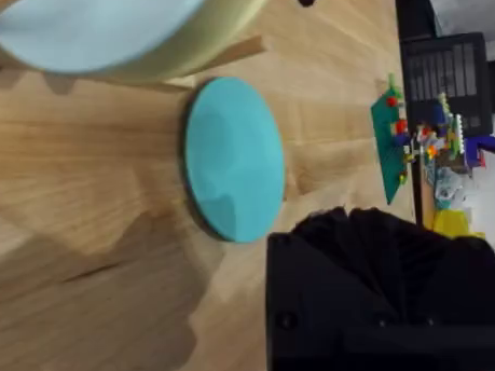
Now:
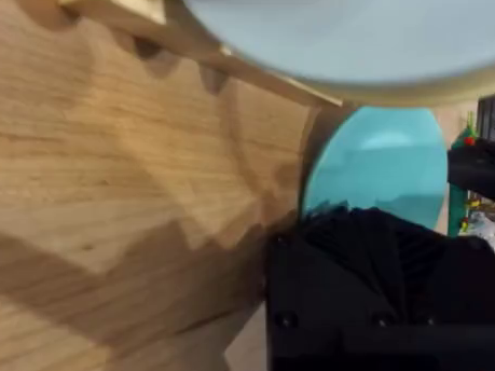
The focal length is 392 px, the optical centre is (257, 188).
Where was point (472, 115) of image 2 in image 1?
[394, 76]
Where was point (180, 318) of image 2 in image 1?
[66, 271]
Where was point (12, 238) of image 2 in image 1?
out of view
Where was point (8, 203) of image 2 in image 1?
out of view
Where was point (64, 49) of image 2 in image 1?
out of view
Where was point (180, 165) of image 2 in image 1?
[40, 153]
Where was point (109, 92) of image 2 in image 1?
out of view
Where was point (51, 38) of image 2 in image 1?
out of view
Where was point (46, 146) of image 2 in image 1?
out of view
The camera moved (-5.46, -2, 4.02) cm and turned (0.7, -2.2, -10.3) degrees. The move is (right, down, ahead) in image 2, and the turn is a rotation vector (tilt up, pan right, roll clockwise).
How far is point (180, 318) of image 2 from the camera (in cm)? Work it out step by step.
Same point in image 1: (66, 271)
Lens distortion: small
Without the rotation = (66, 271) rotated by (-0.7, 2.2, 10.3) degrees = (72, 241)
Disparity in x = 72 - 180 = -108 px
Pixels from centre = 72 - 257 = -185 px
Depth = (focal length × move right - pixels from centre × move ahead) / disparity = (392 × (-5.46) - (-185) × 4.02) / (-108) = (-2140.32 - (-743.7)) / (-108) = -1396.62 / (-108) = 12.9 cm
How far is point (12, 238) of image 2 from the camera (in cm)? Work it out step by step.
Same point in image 1: out of view, so can't triangulate
Estimated depth ≈ 8.6 cm
